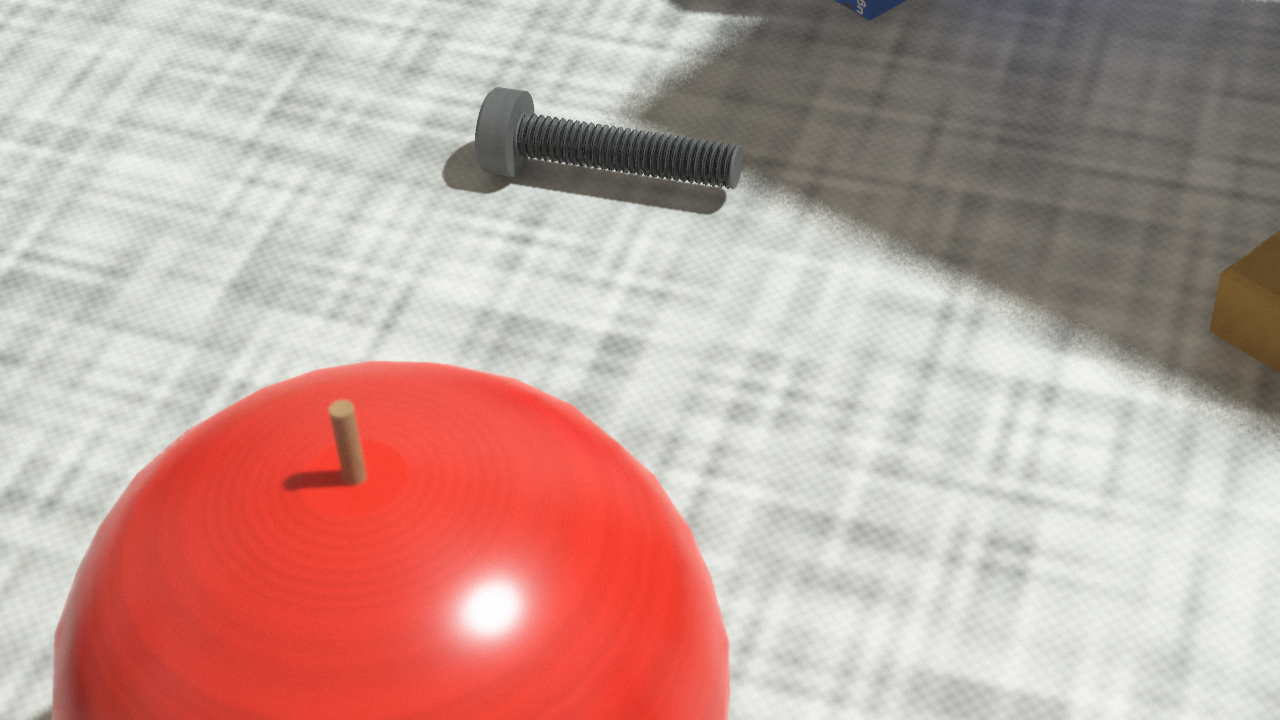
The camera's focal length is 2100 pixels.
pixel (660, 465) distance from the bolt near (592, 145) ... 6.9 cm
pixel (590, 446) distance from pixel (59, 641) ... 6.2 cm
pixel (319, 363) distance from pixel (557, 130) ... 6.0 cm
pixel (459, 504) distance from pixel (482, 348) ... 12.3 cm
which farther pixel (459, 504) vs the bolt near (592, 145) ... The bolt near (592, 145)
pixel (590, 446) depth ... 23.5 cm
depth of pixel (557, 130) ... 36.4 cm
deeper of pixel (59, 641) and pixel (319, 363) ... Pixel (319, 363)
